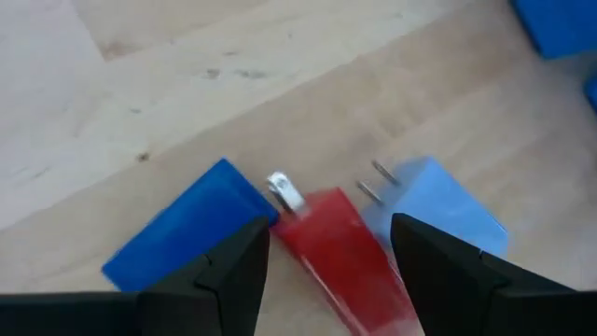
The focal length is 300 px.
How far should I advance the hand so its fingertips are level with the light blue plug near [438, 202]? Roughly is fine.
21 mm.
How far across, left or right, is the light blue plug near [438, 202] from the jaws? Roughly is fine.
49 mm right.
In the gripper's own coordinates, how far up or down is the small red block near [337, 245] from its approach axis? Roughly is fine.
8 mm down.
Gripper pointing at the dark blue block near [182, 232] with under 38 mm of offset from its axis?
No.
